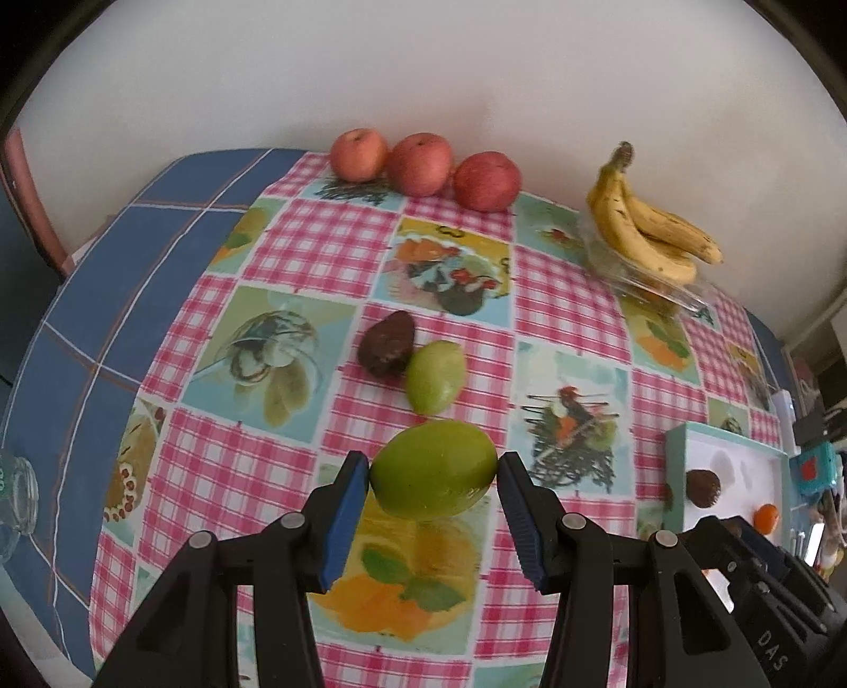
**Subtracting the camera distance of the large green fruit at (436,469) from that of the dark brown fruit at (386,347), is the result positive or negative?**
Positive.

**If they were exactly equal in size, which would fill less of the frame: the dark brown fruit at (386,347) or the large green fruit at (436,469)?**
The dark brown fruit.

**Ranked by vertical place in the image, with rank 1 nearest the top edge, which of the dark brown fruit at (386,347) or the large green fruit at (436,469) has the higher-numbered rank?**
The large green fruit.

